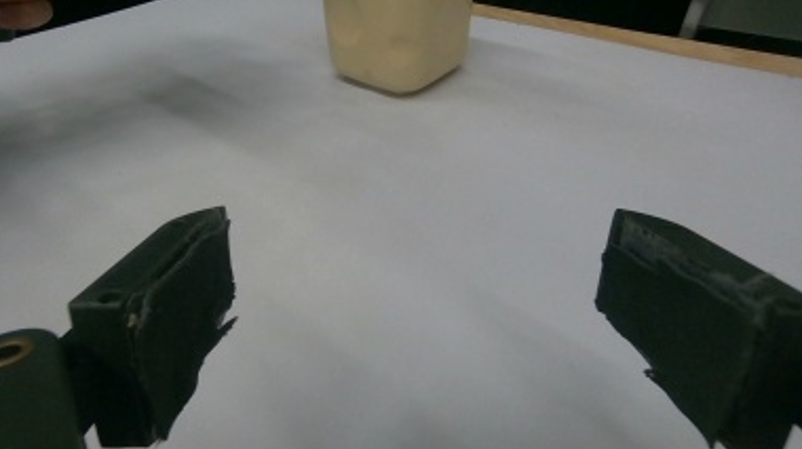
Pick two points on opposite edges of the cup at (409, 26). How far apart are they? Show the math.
True size ~ 10.0 cm
Opposite edges: (326, 26), (469, 26)
Size in the image = 469 - 326 = 143 px
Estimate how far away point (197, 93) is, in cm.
34.2
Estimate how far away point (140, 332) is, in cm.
6.3
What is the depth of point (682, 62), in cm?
33.9
